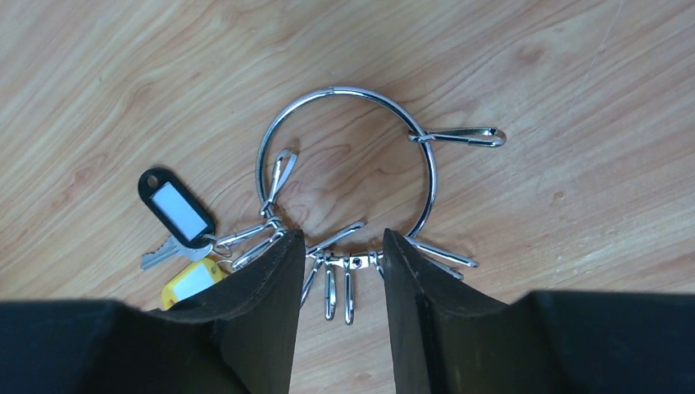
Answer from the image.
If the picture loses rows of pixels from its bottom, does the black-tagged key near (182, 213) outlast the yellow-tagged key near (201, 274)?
yes
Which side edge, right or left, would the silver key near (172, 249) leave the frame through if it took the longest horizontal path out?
right
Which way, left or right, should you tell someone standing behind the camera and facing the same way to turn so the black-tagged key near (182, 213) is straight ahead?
left
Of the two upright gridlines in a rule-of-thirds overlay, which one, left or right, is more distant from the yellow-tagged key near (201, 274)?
right
